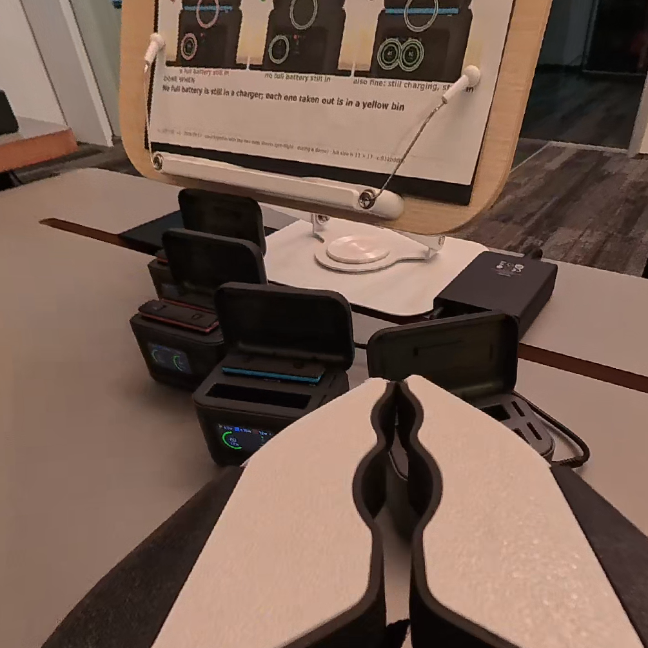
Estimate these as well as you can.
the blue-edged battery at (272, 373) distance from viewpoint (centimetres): 28
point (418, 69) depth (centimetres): 34
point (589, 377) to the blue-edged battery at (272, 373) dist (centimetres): 22
